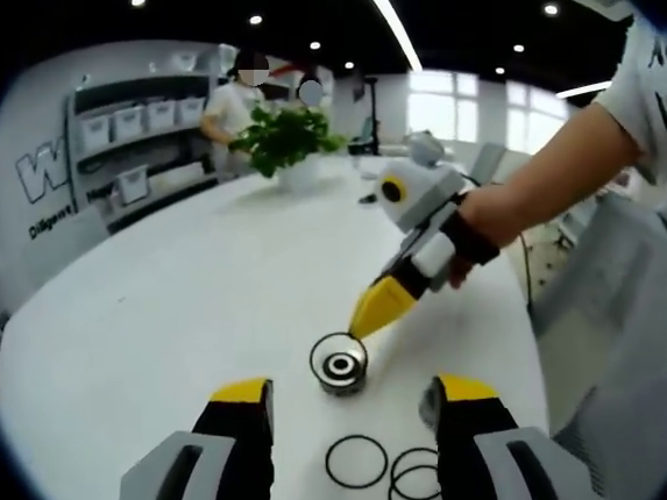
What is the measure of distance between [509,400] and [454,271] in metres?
0.135

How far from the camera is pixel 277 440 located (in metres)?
0.142

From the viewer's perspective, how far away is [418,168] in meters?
0.206

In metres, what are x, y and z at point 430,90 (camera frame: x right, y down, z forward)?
(1.762, -3.105, 3.766)

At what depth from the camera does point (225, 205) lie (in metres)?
0.771

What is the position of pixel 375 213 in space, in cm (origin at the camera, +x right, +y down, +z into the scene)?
(9.7, -8.6, 56.9)

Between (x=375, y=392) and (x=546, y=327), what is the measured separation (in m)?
0.238

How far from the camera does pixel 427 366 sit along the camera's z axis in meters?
0.195

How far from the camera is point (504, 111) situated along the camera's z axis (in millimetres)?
3306

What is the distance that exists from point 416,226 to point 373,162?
131.0cm

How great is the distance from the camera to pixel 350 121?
445.6cm

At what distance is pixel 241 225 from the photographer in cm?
56.7

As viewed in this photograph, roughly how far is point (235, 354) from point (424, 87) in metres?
5.149

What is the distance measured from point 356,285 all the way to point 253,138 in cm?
61.3

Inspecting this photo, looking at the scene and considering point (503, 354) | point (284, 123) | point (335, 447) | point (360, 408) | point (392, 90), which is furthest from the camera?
point (392, 90)

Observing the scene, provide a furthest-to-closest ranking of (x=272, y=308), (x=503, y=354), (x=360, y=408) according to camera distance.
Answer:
(x=272, y=308) > (x=503, y=354) > (x=360, y=408)

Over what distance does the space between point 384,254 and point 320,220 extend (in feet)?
0.672

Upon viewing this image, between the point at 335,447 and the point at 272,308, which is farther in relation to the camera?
the point at 272,308

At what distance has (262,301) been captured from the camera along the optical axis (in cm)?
30.0

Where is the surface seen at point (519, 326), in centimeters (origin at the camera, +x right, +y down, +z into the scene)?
(21.4, 8.5, 21.7)

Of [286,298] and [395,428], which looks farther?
[286,298]

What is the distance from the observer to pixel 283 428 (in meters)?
0.152

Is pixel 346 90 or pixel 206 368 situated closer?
pixel 206 368
